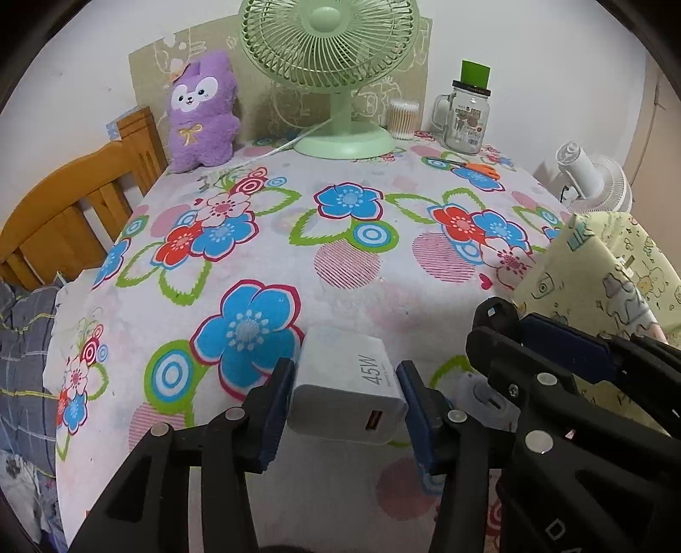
Of the spot at (438,302) and the spot at (312,192), which is a longer way from the camera? Use a full sentence.
Answer:
In this photo, of the spot at (438,302) and the spot at (312,192), the more distant one is the spot at (312,192).
Give me the direct distance from the spot at (438,302) to the spot at (453,356). (Unit: centimeters) Use a full sentence.
Answer:
From the spot at (438,302) to the spot at (453,356) it is 4.4 centimeters.
Quick one: depth of the spot at (417,266)? (Unit: centimeters) Use a full sentence.
Answer:
The spot at (417,266) lies at roughly 21.1 centimeters from the camera.
Compare the spot at (453,356) with the spot at (236,235): which one is closer to the camera? Use a full sentence.
Answer:
In this photo, of the spot at (453,356) and the spot at (236,235), the one closer to the camera is the spot at (453,356).
Can you tell me whether the spot at (122,263) or the spot at (344,306) is closer to the camera? Use a full sentence.
Answer:
When the spot at (122,263) and the spot at (344,306) are compared by distance to the camera, the closer is the spot at (344,306).
I'd like to know the distance between the spot at (236,235) and the spot at (312,192). (Unit: centimeters) Use a full sentence.
Answer:
The spot at (312,192) lies at a distance from the spot at (236,235) of about 10.3 centimeters.
